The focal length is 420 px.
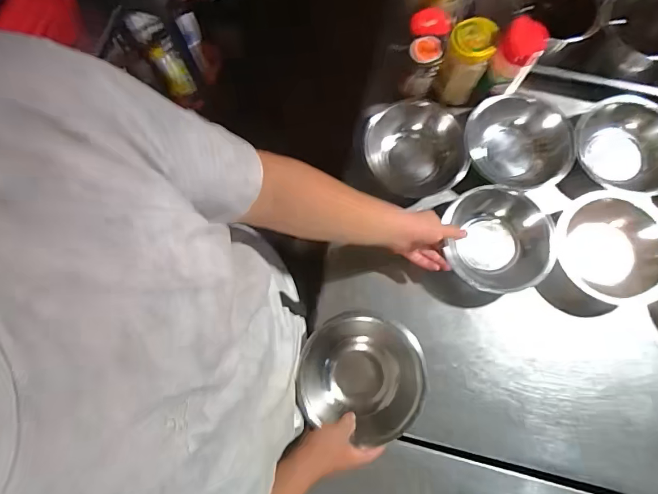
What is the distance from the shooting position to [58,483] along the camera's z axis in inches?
7.85

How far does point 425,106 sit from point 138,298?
67.5cm

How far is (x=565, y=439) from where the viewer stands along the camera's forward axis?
689 millimetres

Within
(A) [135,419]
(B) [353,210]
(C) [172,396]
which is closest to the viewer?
(A) [135,419]

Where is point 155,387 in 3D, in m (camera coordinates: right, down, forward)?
(-0.104, 0.084, 0.247)

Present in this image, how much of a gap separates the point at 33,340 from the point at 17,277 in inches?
1.20

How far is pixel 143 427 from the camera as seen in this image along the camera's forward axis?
24.2cm

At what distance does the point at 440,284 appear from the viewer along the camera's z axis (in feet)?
2.470

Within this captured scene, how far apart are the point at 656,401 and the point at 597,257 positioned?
0.254 m

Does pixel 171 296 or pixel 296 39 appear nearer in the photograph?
pixel 171 296

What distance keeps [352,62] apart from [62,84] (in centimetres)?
127.2

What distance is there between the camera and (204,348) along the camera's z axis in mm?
288

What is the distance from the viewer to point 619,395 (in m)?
0.707

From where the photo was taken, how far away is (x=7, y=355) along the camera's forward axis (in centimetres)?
18.5

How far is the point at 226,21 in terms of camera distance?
1.439 meters

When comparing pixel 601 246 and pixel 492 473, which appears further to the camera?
pixel 601 246

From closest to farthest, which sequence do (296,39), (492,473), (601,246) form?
(492,473) → (601,246) → (296,39)

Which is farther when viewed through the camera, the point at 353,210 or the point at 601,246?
the point at 601,246

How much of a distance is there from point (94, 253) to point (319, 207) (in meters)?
0.348

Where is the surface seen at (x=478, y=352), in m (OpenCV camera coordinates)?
(0.260, 0.184, 0.726)

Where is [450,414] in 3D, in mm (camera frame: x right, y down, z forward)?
(208, 285, 708)

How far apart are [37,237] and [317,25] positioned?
1.365 meters

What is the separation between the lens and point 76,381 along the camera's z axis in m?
0.209
